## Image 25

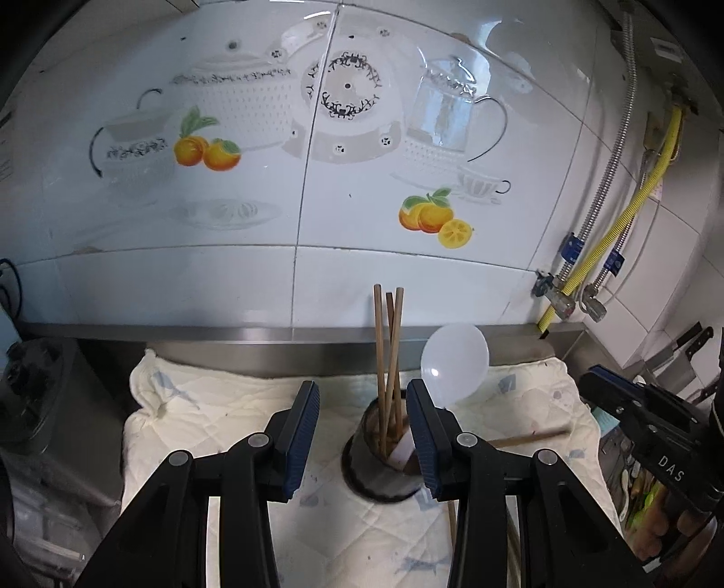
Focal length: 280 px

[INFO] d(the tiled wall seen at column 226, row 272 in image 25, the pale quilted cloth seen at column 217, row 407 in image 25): 19 centimeters
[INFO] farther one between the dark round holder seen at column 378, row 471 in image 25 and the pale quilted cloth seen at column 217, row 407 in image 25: The pale quilted cloth
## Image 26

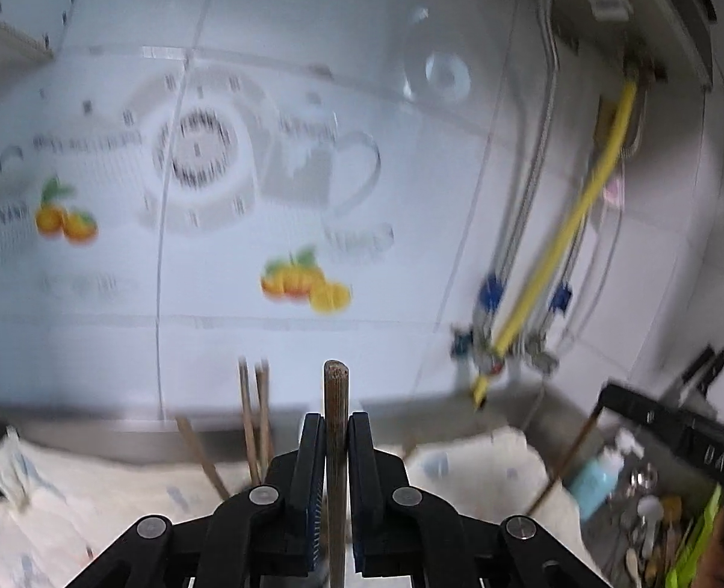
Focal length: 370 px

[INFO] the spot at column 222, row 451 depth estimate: 37 centimeters
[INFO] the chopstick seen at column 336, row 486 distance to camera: 12 centimeters
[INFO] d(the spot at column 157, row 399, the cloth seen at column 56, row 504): 20 centimeters
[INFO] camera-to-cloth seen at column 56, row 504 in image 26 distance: 26 centimeters
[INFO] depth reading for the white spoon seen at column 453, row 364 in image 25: 29 centimeters
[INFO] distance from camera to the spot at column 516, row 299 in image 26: 52 centimeters
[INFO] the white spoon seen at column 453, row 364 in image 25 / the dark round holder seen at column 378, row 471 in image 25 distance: 14 centimeters
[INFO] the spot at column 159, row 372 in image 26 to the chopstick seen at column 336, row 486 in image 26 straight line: 30 centimeters
